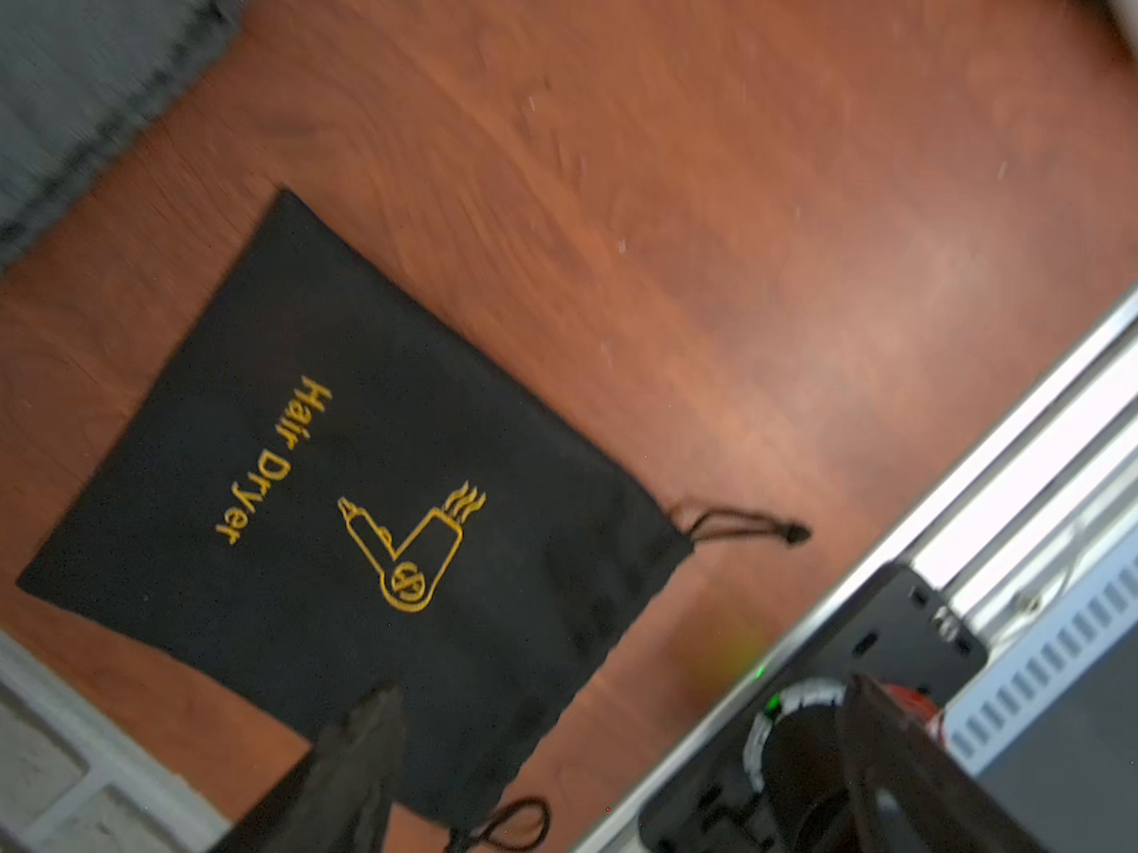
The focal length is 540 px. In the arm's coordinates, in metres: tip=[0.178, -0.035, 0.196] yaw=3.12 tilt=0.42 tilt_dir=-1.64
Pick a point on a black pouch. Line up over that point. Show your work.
Black pouch: at (343, 519)
Where the gripper would land: (618, 482)
Gap right in the picture ≈ -0.136 m
Gap up in the picture ≈ -0.017 m
Picture right, in the arm's axes = (cos(yaw), sin(yaw)) = (cos(3.12), sin(3.12)) = (-1.000, 0.022)
Picture up, in the arm's axes = (-sin(yaw), cos(yaw)) = (-0.022, -1.000)
Move = gap right × picture right + gap up × picture up = -0.136 × (-1.000, 0.022) + (-0.017) × (-0.022, -1.000) = (0.136, 0.014) m
New position = tip + move = (0.178, -0.035) + (0.136, 0.014) = (0.314, -0.021) m
Length of the move = √(0.136² + 0.014²) = 0.137 m
Already lined up (within 0.02 m)? 0.137 ≥ 0.02, so no
